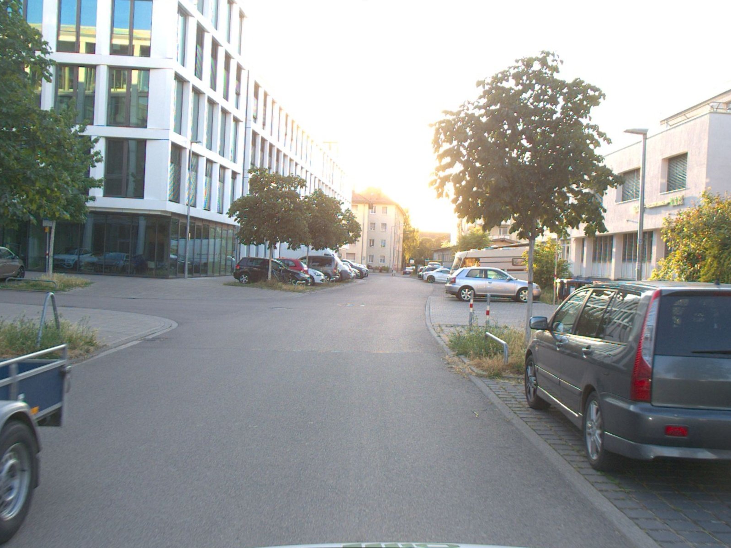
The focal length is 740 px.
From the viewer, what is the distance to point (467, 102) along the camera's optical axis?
1152 cm

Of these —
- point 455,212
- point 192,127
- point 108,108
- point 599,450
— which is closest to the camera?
point 599,450

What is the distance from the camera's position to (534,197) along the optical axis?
1130 centimetres

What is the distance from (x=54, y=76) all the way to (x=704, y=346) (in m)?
10.7

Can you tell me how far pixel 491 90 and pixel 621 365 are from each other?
723cm

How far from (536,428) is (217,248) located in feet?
165

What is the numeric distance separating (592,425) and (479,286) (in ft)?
85.4

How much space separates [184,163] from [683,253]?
98.2ft

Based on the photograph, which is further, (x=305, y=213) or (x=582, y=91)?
(x=305, y=213)

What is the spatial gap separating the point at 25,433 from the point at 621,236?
44373mm

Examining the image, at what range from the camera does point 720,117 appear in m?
33.3

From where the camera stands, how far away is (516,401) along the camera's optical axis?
28.8 ft

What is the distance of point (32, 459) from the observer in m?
4.23

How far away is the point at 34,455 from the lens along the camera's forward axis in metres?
4.30

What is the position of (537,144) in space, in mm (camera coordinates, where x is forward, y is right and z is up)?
(11927, 2774, 1995)

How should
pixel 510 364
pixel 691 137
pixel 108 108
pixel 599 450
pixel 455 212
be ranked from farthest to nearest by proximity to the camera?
pixel 108 108
pixel 691 137
pixel 455 212
pixel 510 364
pixel 599 450

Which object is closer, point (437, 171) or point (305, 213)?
point (437, 171)

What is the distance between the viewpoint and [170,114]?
1462 inches

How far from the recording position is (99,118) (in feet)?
122

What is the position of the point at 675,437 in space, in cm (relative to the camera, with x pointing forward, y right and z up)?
(493, 207, -104)

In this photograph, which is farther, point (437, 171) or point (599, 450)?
point (437, 171)

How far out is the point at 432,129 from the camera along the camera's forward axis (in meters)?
11.8

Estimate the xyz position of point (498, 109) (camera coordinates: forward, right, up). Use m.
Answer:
(11.29, 2.03, 2.40)
